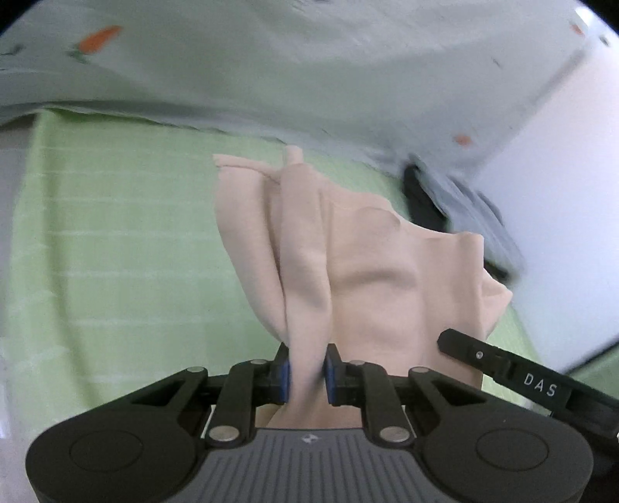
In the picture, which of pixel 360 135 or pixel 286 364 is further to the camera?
pixel 360 135

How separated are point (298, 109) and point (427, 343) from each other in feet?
1.320

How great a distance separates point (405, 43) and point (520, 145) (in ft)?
1.881

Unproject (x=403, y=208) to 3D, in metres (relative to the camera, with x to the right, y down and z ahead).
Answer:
(0.202, -0.139, 0.558)

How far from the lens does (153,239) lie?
9.21 inches

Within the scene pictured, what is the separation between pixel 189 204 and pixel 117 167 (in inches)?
4.20

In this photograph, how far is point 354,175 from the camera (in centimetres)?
52.7

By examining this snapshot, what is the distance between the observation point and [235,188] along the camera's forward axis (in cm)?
11.6

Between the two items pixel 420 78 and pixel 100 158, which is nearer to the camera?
pixel 100 158

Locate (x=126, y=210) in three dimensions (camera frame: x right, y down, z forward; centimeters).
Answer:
(-17.7, -6.4, 23.5)

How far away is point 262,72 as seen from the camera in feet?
1.043

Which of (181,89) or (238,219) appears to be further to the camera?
(181,89)

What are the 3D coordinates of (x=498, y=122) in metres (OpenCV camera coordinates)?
(0.517, -0.412, 0.553)

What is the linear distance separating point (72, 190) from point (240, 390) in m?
0.285

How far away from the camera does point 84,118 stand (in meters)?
0.260

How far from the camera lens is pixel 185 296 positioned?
22.1cm

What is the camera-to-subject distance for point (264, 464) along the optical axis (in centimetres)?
4.7

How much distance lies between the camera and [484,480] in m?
0.037

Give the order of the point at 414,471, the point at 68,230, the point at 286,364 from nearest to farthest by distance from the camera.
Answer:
the point at 414,471, the point at 286,364, the point at 68,230

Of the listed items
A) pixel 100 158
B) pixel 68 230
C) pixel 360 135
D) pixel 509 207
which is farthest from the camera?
pixel 509 207

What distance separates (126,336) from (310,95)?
1.332 ft

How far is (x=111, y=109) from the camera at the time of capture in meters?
0.277

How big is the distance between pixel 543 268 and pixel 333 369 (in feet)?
2.650
